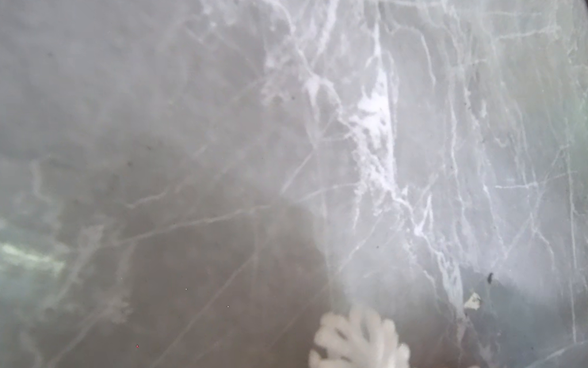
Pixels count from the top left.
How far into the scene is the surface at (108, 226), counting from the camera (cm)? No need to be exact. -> around 8 cm
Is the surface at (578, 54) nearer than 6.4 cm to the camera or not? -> no
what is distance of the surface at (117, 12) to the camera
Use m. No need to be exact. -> around 0.08 m
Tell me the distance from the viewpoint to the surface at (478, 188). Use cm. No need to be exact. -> around 12 cm
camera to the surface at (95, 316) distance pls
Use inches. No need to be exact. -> around 3 in
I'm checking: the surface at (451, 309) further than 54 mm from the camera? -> yes
